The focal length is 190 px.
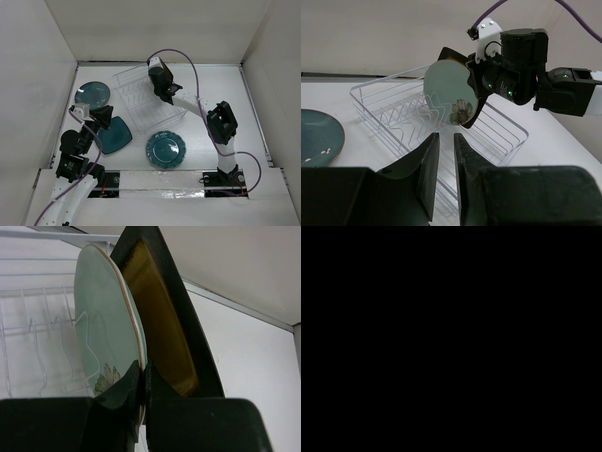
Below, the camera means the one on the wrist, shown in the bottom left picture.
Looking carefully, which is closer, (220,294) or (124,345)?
(124,345)

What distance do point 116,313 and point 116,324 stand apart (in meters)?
0.011

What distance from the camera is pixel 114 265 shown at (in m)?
0.152

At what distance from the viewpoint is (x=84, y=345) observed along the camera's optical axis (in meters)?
0.268

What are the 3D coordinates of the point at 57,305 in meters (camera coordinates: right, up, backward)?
(-0.160, 0.059, -0.315)

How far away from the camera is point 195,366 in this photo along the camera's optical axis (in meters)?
0.142

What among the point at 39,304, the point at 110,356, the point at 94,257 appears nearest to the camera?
the point at 94,257

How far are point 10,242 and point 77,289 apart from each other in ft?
0.650

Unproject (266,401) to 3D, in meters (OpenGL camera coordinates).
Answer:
(0.275, -0.147, -0.439)

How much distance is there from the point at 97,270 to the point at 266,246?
356 mm

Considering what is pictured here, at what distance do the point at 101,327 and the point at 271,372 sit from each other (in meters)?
0.465

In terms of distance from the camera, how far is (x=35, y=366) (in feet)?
0.901

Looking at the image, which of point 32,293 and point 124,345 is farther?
point 32,293

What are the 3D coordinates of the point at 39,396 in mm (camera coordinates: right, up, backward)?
(-160, -80, -263)

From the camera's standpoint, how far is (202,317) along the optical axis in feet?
1.446

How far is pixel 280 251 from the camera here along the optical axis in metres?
0.372

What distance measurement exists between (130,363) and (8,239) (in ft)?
1.085

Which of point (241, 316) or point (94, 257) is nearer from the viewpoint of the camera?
point (94, 257)

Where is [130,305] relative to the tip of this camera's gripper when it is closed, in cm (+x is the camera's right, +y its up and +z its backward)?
(-1.0, 4.5, 1.2)

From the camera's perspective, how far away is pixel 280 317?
1.882 ft

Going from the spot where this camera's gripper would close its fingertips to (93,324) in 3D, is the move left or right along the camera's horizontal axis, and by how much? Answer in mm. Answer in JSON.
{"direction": "left", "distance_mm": 68}

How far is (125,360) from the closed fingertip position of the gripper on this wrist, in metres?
0.040

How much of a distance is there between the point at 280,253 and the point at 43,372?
1.611 feet

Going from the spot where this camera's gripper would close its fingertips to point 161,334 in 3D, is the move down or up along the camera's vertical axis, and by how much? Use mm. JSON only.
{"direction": "up", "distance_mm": 25}

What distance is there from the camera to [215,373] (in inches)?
5.06

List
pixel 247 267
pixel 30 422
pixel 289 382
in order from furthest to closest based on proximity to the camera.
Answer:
pixel 289 382, pixel 247 267, pixel 30 422

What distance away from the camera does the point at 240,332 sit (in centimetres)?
47.8
